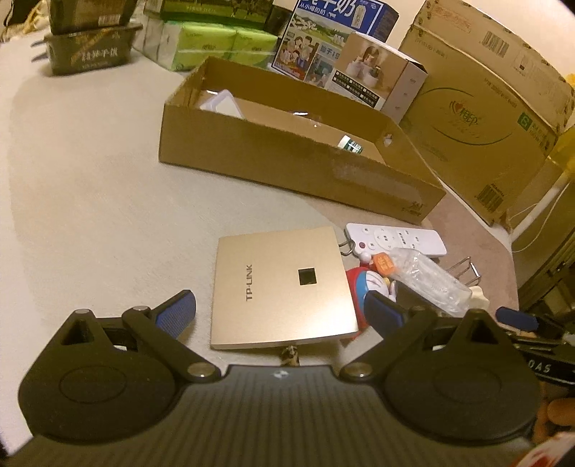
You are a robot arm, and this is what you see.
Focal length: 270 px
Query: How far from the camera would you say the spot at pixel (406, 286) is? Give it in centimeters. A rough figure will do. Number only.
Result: 20
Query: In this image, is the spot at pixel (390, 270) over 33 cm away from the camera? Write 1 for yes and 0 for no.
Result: 0
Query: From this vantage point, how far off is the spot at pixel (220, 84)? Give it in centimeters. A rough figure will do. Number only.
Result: 38
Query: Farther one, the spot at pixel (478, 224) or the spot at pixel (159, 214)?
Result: spot at pixel (478, 224)
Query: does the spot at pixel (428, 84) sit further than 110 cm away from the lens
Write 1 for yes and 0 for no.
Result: 0
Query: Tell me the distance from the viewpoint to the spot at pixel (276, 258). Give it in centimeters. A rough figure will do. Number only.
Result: 19
